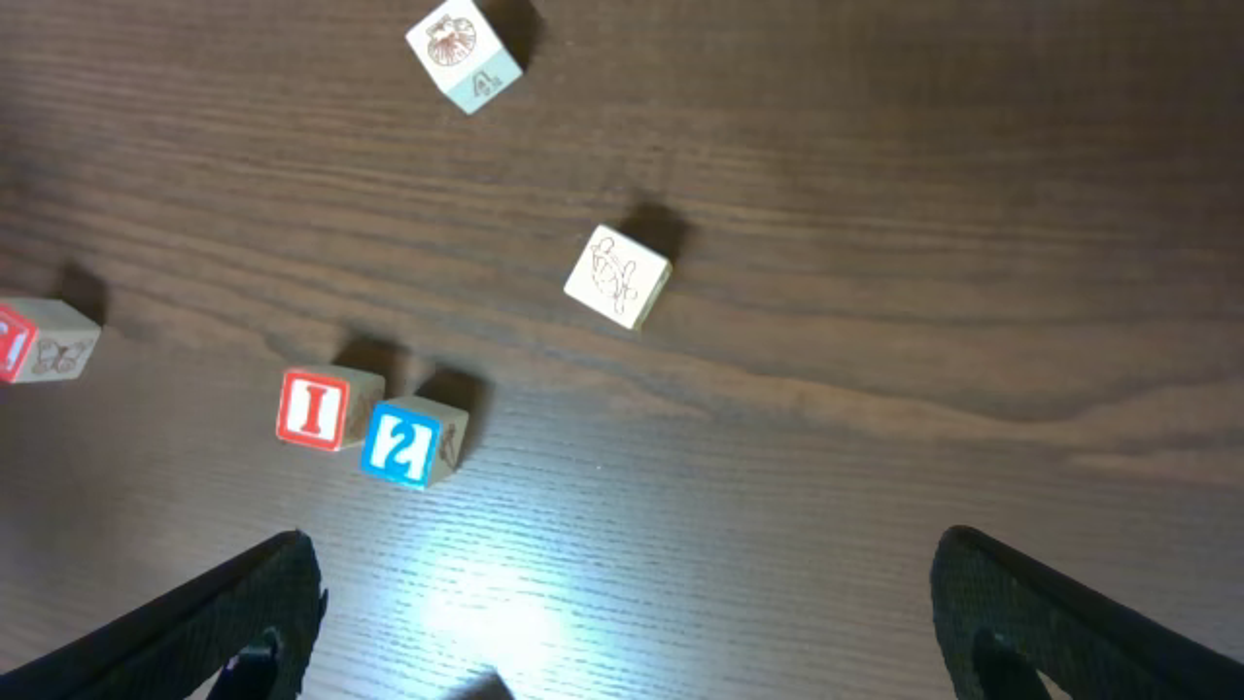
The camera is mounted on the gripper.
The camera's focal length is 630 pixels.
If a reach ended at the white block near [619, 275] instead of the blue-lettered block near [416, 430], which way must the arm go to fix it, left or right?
left
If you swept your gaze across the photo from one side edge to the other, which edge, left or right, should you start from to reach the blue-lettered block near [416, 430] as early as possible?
left
